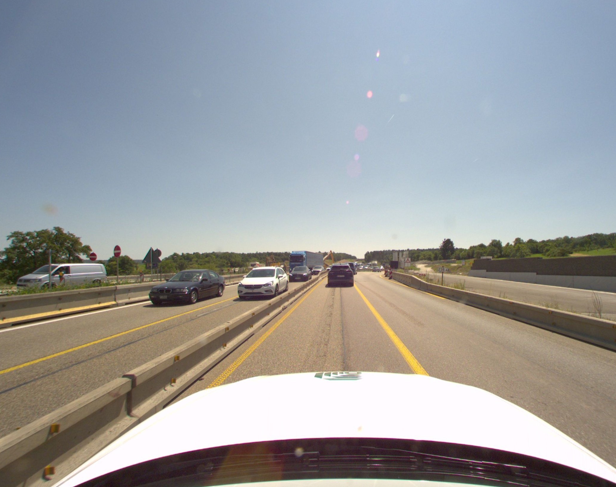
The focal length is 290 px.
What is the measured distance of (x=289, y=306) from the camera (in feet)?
35.0

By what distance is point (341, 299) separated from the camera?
478 inches

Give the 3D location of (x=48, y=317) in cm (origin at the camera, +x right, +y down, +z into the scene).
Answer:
(-784, 226, 946)

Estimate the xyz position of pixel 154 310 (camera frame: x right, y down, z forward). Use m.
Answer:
(-5.37, 2.40, 10.70)

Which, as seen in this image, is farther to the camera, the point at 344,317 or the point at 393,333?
the point at 344,317

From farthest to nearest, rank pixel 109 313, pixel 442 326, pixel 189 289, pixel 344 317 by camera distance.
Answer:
pixel 189 289 → pixel 109 313 → pixel 344 317 → pixel 442 326

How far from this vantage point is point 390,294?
550 inches

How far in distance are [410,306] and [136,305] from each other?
11.0m

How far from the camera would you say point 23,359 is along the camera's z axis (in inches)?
213

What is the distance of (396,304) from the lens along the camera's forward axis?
10.5 metres

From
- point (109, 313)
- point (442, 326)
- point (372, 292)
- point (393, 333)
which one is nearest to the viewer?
point (393, 333)

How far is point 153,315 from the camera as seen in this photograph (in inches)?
379

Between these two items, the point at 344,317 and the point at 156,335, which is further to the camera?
the point at 344,317

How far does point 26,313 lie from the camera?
29.3 ft

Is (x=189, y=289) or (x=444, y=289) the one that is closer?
(x=189, y=289)

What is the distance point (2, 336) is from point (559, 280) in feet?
212

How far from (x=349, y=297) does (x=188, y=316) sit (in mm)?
6635

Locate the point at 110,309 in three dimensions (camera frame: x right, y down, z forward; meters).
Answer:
(-7.33, 2.46, 11.41)

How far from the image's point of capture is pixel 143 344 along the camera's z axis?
5931mm

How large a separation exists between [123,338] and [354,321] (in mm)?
5297

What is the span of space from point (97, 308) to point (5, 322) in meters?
2.97

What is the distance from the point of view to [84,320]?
30.3ft

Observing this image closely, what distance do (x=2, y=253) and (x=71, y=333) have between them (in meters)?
69.1
